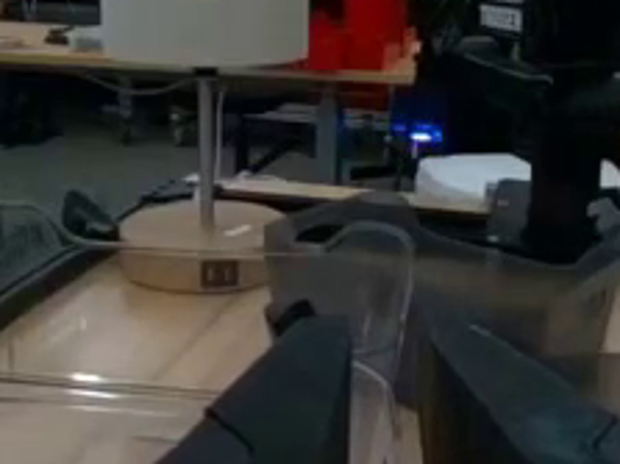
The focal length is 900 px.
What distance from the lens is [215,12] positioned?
0.64m

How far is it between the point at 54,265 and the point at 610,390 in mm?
404

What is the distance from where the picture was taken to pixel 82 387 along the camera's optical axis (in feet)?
1.77

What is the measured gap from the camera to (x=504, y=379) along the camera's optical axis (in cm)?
8.4

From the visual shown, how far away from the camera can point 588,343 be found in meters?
0.58

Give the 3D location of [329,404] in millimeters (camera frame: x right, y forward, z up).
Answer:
(2, 78, -15)

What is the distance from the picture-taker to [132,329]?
0.61m

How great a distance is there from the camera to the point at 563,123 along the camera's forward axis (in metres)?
0.58

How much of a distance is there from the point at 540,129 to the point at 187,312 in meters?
0.28

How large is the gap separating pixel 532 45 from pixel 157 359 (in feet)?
1.03

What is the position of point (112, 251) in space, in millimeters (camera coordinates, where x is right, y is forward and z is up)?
(-160, 731, -15)

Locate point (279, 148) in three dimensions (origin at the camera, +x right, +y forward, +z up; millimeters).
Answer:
(-115, 3413, 318)

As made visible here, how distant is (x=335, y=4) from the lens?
296.5 centimetres

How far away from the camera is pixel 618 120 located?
588 mm

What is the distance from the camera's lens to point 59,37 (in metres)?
2.92

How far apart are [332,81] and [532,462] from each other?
2.53m
